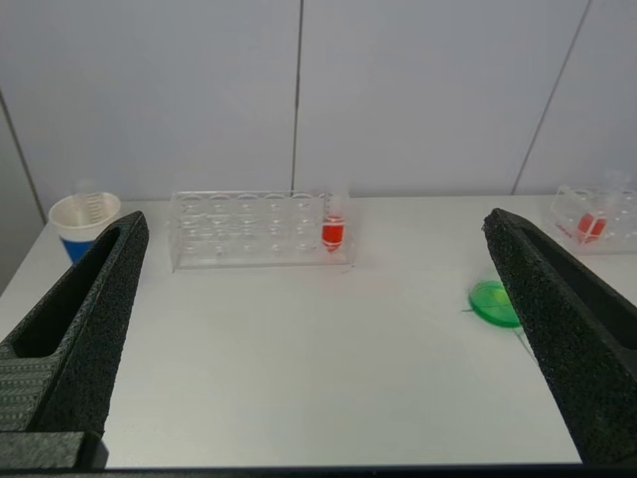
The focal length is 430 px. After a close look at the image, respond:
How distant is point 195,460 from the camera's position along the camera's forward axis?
36.5cm

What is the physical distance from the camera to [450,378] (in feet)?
1.504

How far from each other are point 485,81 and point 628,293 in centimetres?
34.8

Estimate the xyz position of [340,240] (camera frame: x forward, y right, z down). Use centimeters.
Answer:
(57.7, 2.9, 0.2)

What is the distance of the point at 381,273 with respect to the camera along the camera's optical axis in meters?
0.590

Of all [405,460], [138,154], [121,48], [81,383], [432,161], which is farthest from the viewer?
[432,161]

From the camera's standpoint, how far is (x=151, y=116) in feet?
1.973

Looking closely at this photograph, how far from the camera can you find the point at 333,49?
587 millimetres

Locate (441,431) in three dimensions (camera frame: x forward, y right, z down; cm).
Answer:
(40.8, 11.4, 17.9)

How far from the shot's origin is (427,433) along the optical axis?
1.326 ft

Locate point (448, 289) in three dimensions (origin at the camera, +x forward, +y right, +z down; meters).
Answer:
(0.572, 0.168, 0.066)

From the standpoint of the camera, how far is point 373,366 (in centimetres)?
46.3

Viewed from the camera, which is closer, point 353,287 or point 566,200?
point 353,287

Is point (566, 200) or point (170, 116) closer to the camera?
point (170, 116)

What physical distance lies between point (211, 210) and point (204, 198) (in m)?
0.051

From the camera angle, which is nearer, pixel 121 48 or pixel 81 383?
pixel 81 383

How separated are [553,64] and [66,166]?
0.746 metres

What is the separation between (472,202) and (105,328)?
2.420 ft

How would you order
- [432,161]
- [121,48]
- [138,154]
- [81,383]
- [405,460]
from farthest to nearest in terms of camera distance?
1. [432,161]
2. [138,154]
3. [121,48]
4. [405,460]
5. [81,383]

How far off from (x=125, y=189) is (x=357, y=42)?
41.7 centimetres

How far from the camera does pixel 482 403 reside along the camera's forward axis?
43.6 cm

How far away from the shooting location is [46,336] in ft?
0.253

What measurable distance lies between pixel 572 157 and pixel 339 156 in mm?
404
